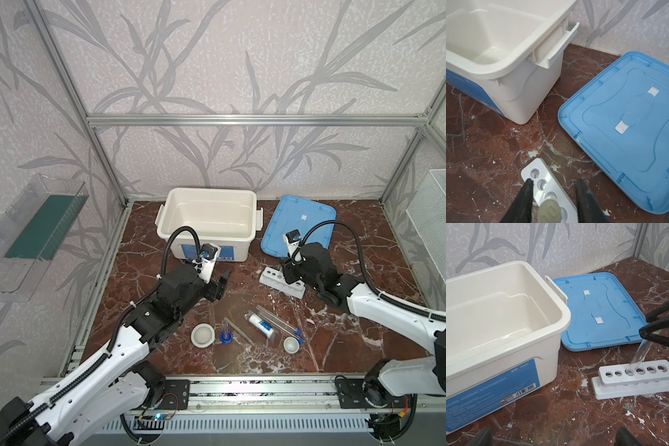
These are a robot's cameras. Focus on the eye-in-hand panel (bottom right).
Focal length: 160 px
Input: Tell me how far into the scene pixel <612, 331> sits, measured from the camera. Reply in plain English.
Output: Pixel <612, 331> sits 45.2 centimeters from the camera.
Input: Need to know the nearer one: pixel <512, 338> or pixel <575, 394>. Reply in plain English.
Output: Checking pixel <512, 338> against pixel <575, 394>, the one with less depth is pixel <575, 394>.
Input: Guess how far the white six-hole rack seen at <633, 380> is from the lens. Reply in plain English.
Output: The distance between the camera and the white six-hole rack seen at <633, 380> comes out to 30.4 centimeters.
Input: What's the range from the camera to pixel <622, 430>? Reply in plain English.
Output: The estimated depth of pixel <622, 430> from the camera is 8.7 centimeters.
